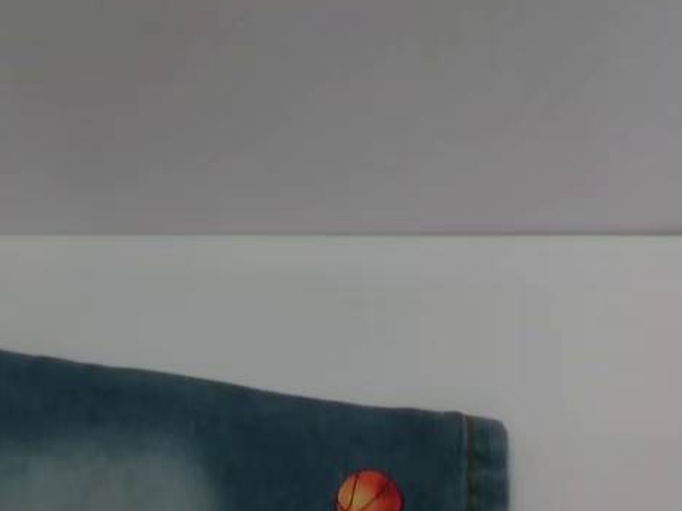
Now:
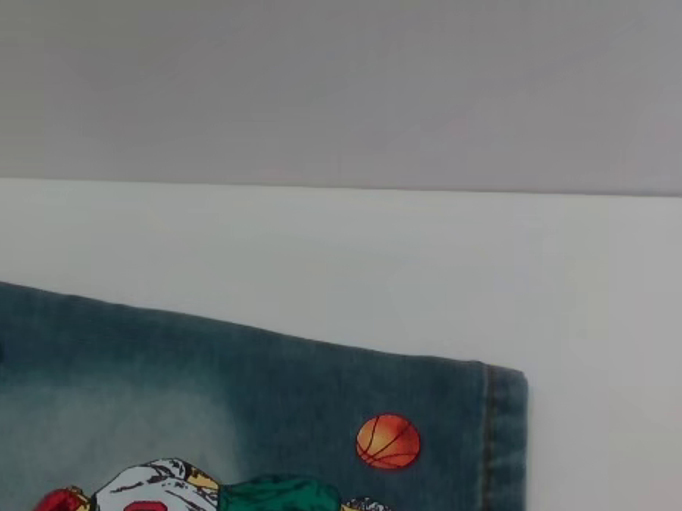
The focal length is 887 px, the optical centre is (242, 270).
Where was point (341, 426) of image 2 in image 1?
[321, 485]
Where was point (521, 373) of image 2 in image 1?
[500, 423]
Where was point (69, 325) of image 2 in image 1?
[41, 388]
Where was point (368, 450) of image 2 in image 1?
[349, 509]
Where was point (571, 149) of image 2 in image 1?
[538, 192]
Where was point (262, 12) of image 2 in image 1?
[225, 67]
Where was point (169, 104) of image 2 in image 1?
[136, 159]
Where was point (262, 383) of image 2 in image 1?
[239, 443]
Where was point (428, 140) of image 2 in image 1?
[396, 187]
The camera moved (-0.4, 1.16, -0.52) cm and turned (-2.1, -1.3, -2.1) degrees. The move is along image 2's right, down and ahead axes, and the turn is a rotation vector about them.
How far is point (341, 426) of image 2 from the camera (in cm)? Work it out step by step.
Match in image 1: (321, 485)
Lens distortion: small
Corrected for the turn = (321, 485) rotated by (2.1, 1.3, 2.1) degrees = (333, 454)
Parallax in y = 454 - 426 = 28 px
Pixels from centre = 454 - 270 = 184 px
Depth = (focal length × move down - pixels from centre × move ahead) / parallax = (887 × 1.16 - 184 × (-0.52)) / 28 = (1028.92 - (-95.68)) / 28 = 1124.6 / 28 = 40.2 cm
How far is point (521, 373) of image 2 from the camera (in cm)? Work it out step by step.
Match in image 1: (500, 423)
Lens distortion: small
Corrected for the turn = (500, 423) rotated by (2.1, 1.3, 2.1) degrees = (515, 400)
Parallax in y = 400 - 373 = 27 px
Pixels from centre = 400 - 270 = 130 px
Depth = (focal length × move down - pixels from centre × move ahead) / parallax = (887 × 1.16 - 130 × (-0.52)) / 27 = (1028.92 - (-67.6)) / 27 = 1096.52 / 27 = 40.6 cm
